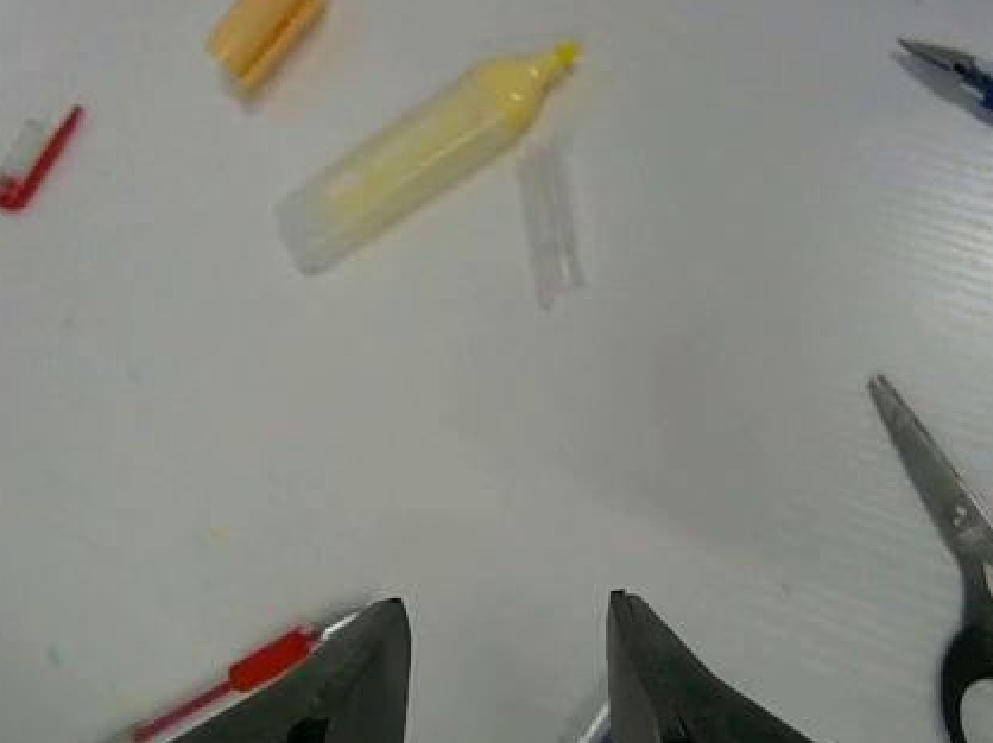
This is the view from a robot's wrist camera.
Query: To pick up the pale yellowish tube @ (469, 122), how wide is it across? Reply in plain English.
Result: The estimated width of the pale yellowish tube @ (469, 122) is 24 mm.
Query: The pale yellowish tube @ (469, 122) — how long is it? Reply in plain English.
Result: End to end, the pale yellowish tube @ (469, 122) spans about 106 mm.
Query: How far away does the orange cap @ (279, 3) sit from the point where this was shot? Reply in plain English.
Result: The orange cap @ (279, 3) lies at roughly 281 mm from the camera.
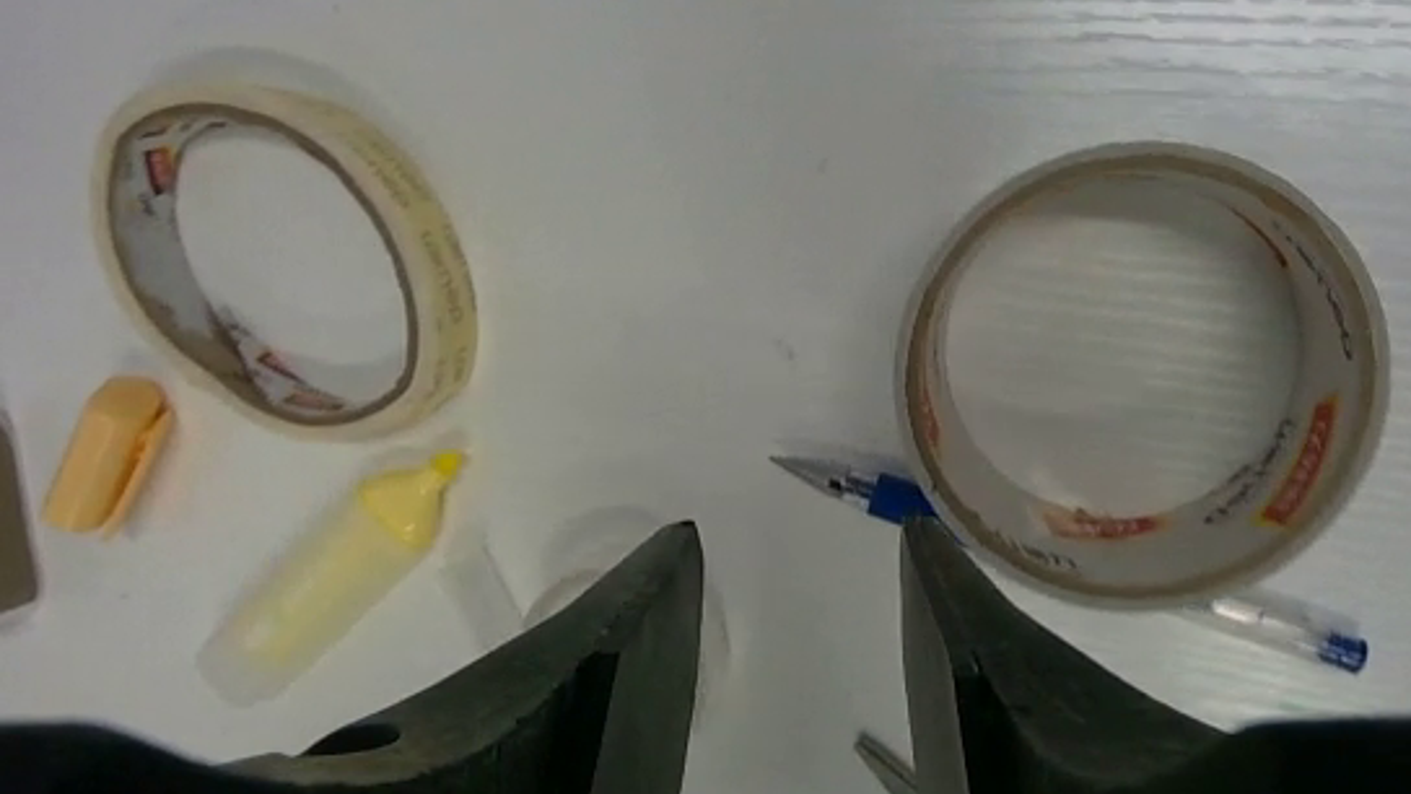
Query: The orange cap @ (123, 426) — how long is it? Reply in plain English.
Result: End to end, the orange cap @ (123, 426) spans about 45 mm.
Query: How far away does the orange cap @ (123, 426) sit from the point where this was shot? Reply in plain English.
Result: The orange cap @ (123, 426) lies at roughly 267 mm from the camera.
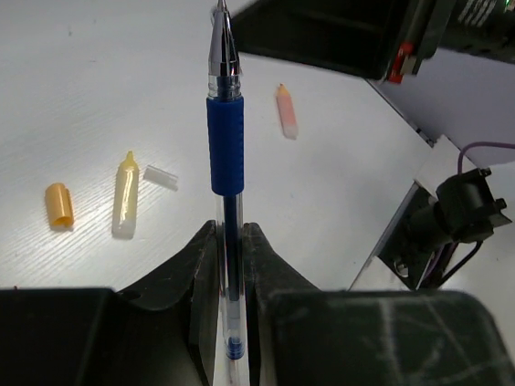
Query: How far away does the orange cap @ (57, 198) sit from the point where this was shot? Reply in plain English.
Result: The orange cap @ (57, 198) lies at roughly 354 mm from the camera.
